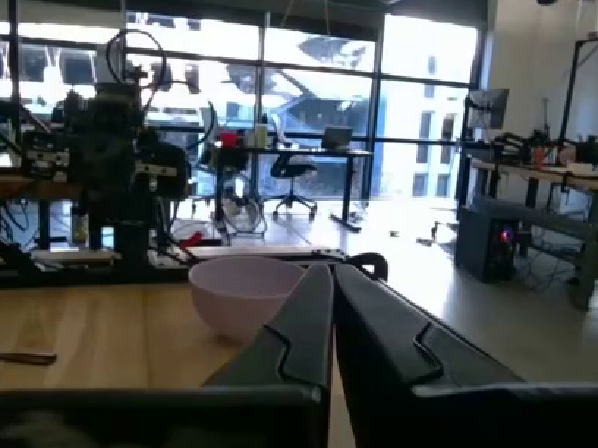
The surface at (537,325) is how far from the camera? The camera is 111.7 inches from the surface at (537,325).
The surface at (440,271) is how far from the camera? The camera is 145.6 inches from the surface at (440,271).
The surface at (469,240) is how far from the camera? The camera is 143.9 inches from the surface at (469,240).
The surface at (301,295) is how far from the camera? The camera is 3.5 inches from the surface at (301,295).
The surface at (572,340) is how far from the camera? The camera is 105.1 inches from the surface at (572,340).
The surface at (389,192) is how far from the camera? The camera is 204.8 inches from the surface at (389,192).
